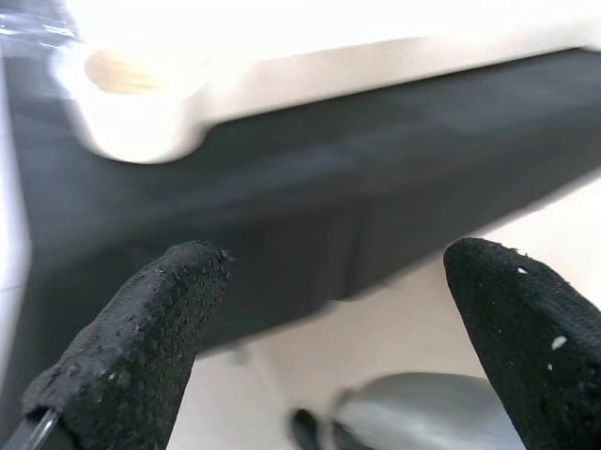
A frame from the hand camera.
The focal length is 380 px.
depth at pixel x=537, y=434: 6.6 cm
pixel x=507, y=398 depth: 7.4 cm
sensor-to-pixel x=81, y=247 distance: 17.8 cm
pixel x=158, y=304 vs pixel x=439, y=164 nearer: Pixel x=158, y=304
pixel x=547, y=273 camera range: 7.5 cm
